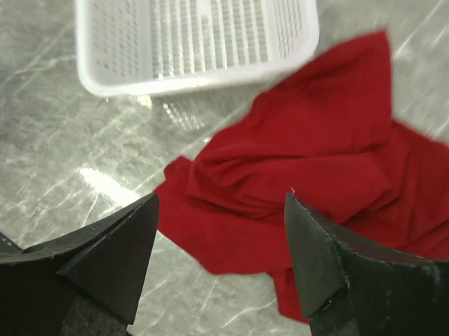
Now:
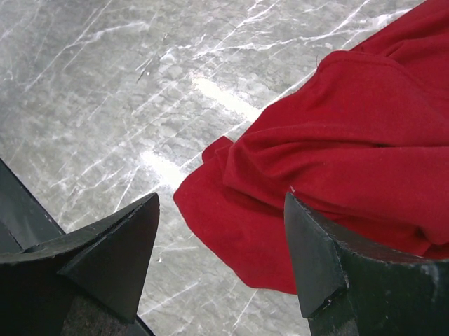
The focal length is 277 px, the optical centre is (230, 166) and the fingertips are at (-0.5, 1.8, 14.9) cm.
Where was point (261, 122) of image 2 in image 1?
[213, 143]
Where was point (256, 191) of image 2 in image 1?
[213, 197]
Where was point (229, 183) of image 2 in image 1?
[191, 192]
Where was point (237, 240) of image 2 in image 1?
[201, 237]
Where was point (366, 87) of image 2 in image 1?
[287, 116]
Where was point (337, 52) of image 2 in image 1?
[265, 91]
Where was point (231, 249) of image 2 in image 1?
[196, 245]
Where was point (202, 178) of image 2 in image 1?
[168, 190]
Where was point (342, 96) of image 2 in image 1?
[272, 123]
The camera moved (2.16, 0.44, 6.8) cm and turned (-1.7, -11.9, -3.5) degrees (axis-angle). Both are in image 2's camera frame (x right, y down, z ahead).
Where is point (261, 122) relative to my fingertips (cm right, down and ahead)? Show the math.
Match in image 1: (213, 143)
Lens distortion: small
With the camera's turn undone = (213, 143) rotated by (1.7, 11.9, 3.5) degrees = (273, 135)
Disparity in y = 135 - 122 = 13 px
Pixels from centre = 135 - 166 = -31 px
Depth = (focal length * move down - pixels from centre * move ahead) / disparity = (277 * 0.44 - (-31) * 6.8) / 13 = (121.88 - (-210.8)) / 13 = 332.68 / 13 = 25.6 cm
Right of the camera = (x - centre x) * depth / focal length = (261 - 230) * 25.6 / 277 = 2.9 cm
Down from the camera = (y - centre y) * depth / focal length = (122 - 166) * 25.6 / 277 = -4.1 cm
Offset = (right, down, depth) - fingertips = (2.9, -4.1, 25.6) - (-0.5, 1.8, 14.9) = (3.4, -5.9, 10.7) cm
Between the fingers? no
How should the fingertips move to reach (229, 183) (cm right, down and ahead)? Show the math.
Match in image 1: (191, 192)
Lens distortion: small
With the camera's turn undone = (191, 192) rotated by (1.7, 11.9, 3.5) degrees = (248, 183)
Disparity in x = 248 - 229 = 19 px
Pixels from centre = 248 - 230 = 18 px
Depth = (focal length * move right - pixels from centre * move ahead) / disparity = (277 * 2.16 - 18 * 6.8) / 19 = (598.32 - 122.4) / 19 = 475.92 / 19 = 25.0 cm
Right of the camera = (x - centre x) * depth / focal length = (229 - 230) * 25.0 / 277 = -0.1 cm
Down from the camera = (y - centre y) * depth / focal length = (183 - 166) * 25.0 / 277 = 1.5 cm
Offset = (right, down, depth) - fingertips = (-0.1, 1.5, 25.0) - (-0.5, 1.8, 14.9) = (0.4, -0.3, 10.1) cm
Between the fingers? no
